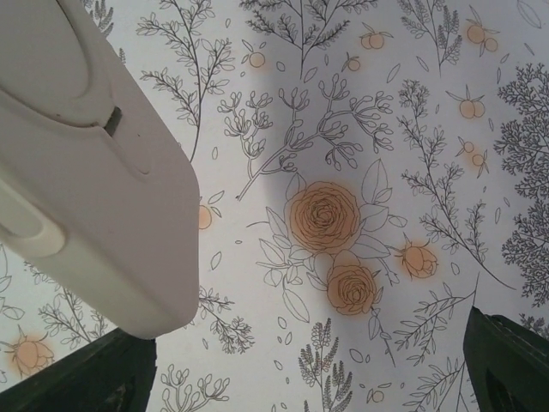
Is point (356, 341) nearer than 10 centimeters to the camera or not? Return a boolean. false
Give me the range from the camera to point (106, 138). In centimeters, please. Maybe 8.9 centimeters.
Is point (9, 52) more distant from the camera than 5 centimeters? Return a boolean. true
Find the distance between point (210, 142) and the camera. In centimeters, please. Looks like 20.5 centimeters.
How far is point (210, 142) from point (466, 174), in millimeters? Somewhere around 143 millimeters.
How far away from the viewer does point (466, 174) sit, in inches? It's roughly 7.7 inches from the lens.
